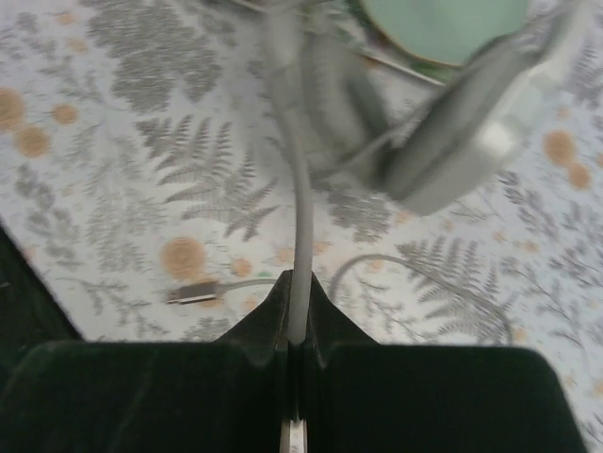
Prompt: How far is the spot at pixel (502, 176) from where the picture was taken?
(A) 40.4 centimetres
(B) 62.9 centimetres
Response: A

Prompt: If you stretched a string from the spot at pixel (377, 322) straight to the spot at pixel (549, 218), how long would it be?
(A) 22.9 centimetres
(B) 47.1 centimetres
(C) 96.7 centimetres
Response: A

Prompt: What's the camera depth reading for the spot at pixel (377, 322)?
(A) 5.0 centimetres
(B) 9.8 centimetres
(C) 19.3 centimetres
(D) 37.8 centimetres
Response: D

